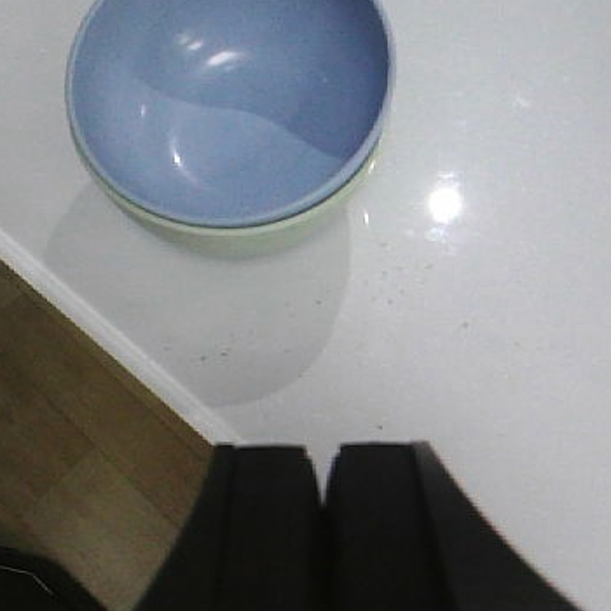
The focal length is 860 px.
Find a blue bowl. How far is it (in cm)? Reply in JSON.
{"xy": [233, 61], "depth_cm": 40.9}
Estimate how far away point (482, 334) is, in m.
0.378
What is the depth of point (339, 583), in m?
0.087
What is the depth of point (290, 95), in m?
0.408
